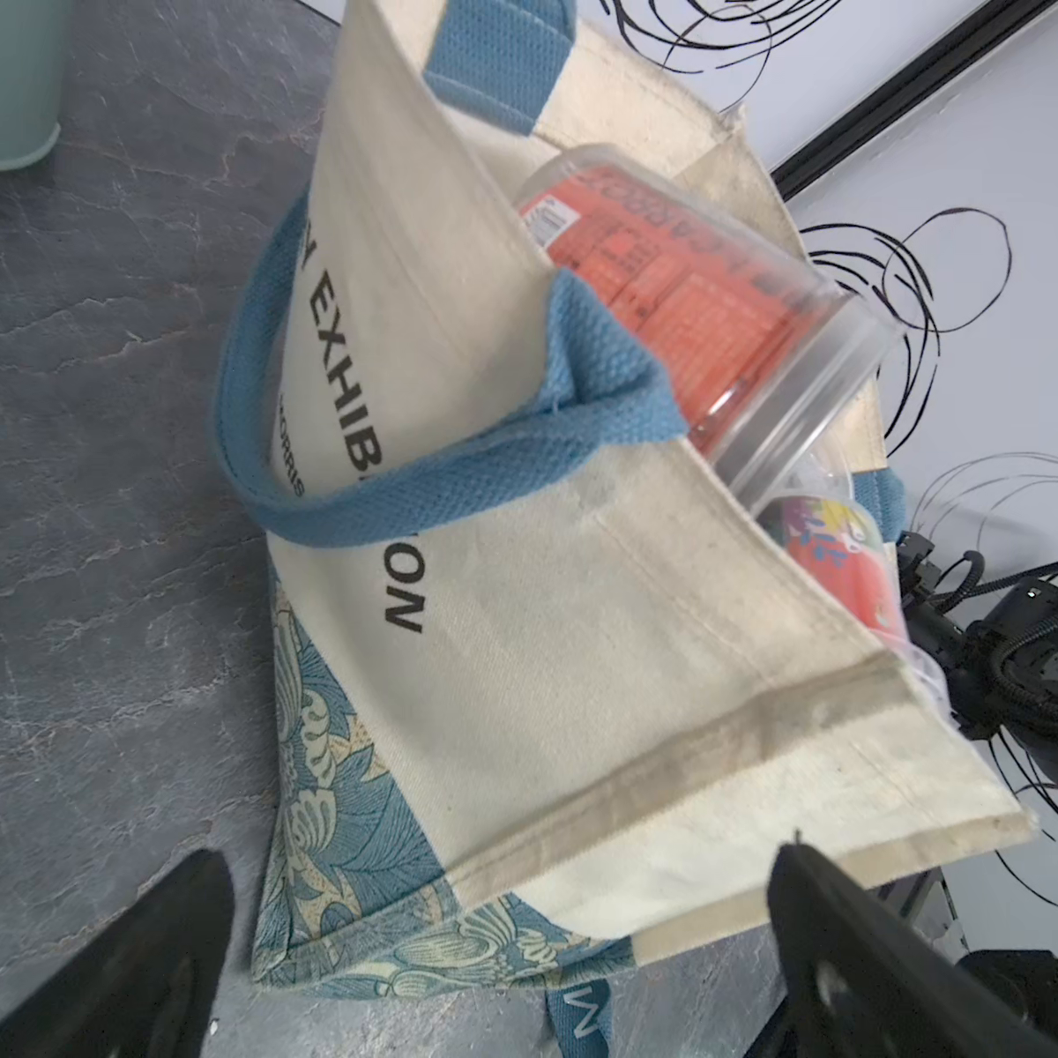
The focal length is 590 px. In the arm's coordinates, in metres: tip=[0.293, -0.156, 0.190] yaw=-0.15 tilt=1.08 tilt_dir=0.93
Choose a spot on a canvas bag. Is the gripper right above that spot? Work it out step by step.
Canvas bag: at (582, 699)
Where the gripper would land: (173, 844)
Error right in the image: about 0.050 m
Error up in the image: about 0.034 m
Image right, in the arm's axes = (cos(yaw), sin(yaw)) = (cos(-0.15), sin(-0.15)) = (0.989, -0.149)
Image up, in the arm's axes = (-sin(yaw), cos(yaw)) = (0.149, 0.989)
Move = error right * image right + error up * image up = 0.050 * (0.989, -0.149) + 0.034 * (0.149, 0.989) = (0.055, 0.026) m
Goal = tip + move = (0.293, -0.156) + (0.055, 0.026) = (0.348, -0.130) m
Distance to move = sqrt(0.055^2 + 0.026^2) = 0.061 m
Lined up (within 0.02 m)? 0.061 >= 0.02, so no
